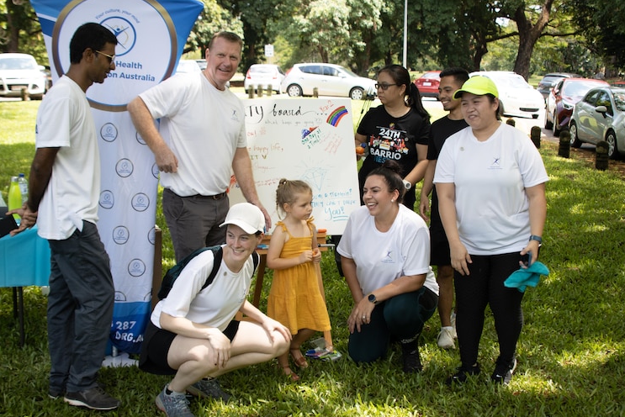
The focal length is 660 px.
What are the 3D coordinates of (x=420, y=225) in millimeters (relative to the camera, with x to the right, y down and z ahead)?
(691, 110, 4223)

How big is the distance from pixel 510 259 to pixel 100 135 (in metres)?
2.67

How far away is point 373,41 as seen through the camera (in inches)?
1488

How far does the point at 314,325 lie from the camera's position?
4335 millimetres

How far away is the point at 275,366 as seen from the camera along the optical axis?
4369mm

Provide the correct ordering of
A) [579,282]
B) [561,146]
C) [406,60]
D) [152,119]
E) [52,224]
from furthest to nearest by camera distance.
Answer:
[406,60], [561,146], [579,282], [152,119], [52,224]

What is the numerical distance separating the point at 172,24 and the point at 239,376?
235 cm

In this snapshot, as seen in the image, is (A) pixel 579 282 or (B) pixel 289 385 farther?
(A) pixel 579 282

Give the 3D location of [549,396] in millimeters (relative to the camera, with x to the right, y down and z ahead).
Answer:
(1422, 1127, 3963)

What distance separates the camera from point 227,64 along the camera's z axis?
4.12 meters

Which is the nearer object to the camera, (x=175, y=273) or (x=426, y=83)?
(x=175, y=273)

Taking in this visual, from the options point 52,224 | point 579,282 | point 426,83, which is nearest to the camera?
point 52,224

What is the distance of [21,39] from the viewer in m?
41.2

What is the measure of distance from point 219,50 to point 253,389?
2106mm

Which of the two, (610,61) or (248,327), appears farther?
(610,61)

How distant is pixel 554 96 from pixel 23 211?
694 inches

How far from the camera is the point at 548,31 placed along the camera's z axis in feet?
145

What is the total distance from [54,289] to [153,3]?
1948 mm

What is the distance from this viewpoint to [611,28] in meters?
32.7

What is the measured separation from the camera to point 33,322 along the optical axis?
4911 millimetres

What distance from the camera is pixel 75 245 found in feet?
11.3

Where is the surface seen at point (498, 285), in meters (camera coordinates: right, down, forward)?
(1.09, 0.45, 3.86)

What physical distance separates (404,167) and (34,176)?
105 inches
